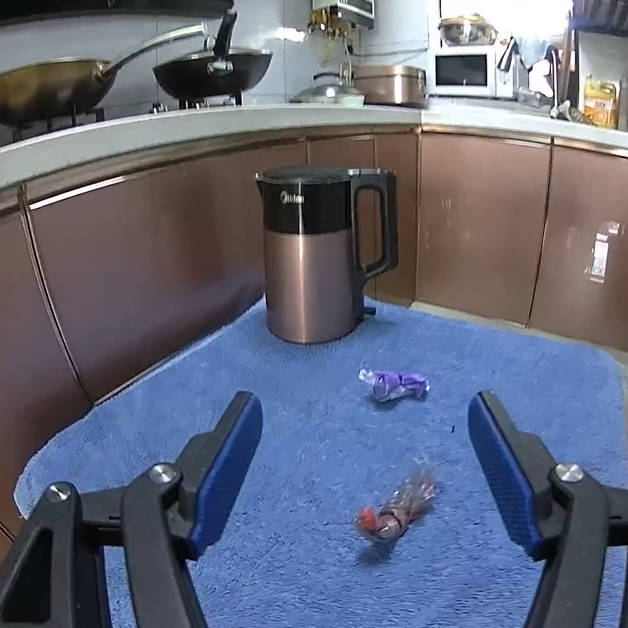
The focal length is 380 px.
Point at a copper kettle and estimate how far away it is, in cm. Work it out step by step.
Pixel: (318, 256)
Edge pixels: (264, 258), (398, 249)
Size in the image = √((398 − 264)² + (258 − 249)²) = 134 px
Actual size ≈ 19.3 cm
Distance from the camera = focal length × actual size / size in the image = 380 × 19.3 / 134 = 54.7 cm
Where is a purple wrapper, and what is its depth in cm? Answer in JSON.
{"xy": [395, 385], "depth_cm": 43.0}
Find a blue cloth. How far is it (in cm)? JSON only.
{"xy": [309, 593], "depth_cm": 22.3}
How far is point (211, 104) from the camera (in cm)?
85.7
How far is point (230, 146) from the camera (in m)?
0.583
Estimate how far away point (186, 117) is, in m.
0.480
